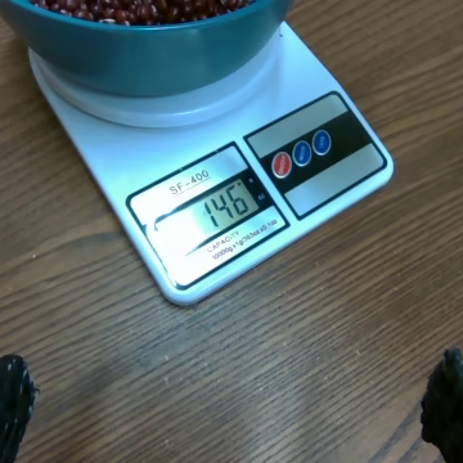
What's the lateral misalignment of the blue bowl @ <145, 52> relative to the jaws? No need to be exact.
Left 0.03 m

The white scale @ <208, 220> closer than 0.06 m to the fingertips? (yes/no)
No

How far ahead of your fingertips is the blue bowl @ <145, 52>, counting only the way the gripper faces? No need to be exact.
0.10 m

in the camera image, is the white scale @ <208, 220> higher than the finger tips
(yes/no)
Yes

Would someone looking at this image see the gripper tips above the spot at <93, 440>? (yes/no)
Yes

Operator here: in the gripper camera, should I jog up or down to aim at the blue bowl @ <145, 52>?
Up

